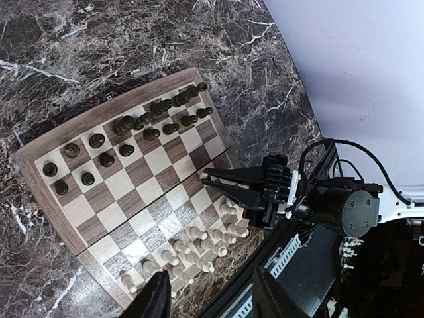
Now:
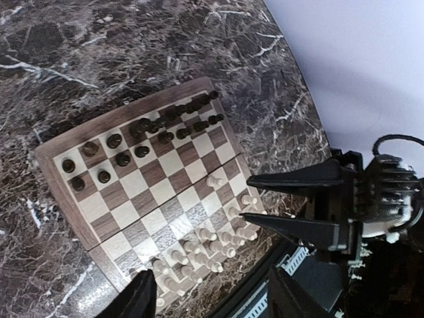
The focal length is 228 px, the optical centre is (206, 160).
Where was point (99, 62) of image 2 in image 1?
[79, 55]
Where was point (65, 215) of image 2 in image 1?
[50, 220]
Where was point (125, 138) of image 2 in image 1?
[108, 136]
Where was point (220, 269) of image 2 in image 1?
[212, 270]
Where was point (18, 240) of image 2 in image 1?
[5, 248]
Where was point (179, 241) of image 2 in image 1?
[169, 241]
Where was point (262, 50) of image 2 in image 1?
[253, 37]
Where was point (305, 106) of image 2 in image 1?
[297, 96]
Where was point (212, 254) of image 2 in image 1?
[203, 252]
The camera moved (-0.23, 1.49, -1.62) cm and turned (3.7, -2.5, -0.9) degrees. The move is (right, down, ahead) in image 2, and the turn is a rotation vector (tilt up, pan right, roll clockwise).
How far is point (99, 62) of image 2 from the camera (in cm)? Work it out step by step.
Match in image 1: (79, 55)
Lens distortion: too large to triangulate
Depth by eye: about 29.0 cm
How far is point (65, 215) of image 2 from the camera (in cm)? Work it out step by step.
Match in image 1: (50, 220)
Lens distortion: too large to triangulate
Depth by eye: about 23.5 cm
